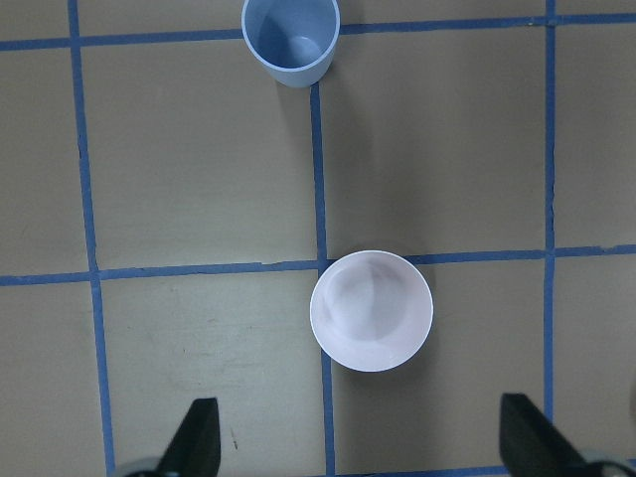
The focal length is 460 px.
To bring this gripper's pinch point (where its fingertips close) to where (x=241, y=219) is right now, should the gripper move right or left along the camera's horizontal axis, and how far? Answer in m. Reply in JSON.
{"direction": "left", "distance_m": 0.096}

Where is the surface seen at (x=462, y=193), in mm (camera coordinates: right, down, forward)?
(146, -46, 478)

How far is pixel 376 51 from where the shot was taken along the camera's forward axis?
0.47 metres

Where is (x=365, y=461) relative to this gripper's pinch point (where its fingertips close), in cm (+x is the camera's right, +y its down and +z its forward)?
(3.5, 18.6, 34.1)

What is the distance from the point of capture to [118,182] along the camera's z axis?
475 mm

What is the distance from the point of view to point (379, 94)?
469 millimetres

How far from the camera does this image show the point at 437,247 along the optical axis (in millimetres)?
482

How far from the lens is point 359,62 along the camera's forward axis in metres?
0.47

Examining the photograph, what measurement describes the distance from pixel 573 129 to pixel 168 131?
1.368 feet

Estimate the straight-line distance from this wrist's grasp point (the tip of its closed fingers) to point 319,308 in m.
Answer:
0.32

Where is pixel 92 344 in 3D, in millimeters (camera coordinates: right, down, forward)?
(-244, 114, 488)

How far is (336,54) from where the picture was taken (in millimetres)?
466

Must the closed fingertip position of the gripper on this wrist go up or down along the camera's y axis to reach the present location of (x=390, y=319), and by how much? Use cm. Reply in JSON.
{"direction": "down", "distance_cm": 2.8}

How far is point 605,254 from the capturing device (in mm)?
484

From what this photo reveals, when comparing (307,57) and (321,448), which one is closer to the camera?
(307,57)

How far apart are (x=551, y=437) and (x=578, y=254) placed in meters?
0.42

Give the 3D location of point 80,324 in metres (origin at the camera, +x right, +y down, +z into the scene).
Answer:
(-0.256, 0.092, 0.487)

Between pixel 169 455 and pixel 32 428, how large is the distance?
497 millimetres

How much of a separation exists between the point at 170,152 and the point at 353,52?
0.21 metres

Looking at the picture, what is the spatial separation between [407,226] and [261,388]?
0.23 meters

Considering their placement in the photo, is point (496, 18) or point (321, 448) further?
point (321, 448)

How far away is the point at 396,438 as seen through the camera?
1.639 feet

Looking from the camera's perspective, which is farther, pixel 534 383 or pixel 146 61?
pixel 534 383

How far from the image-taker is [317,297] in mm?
470

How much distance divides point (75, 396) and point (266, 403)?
0.677 ft
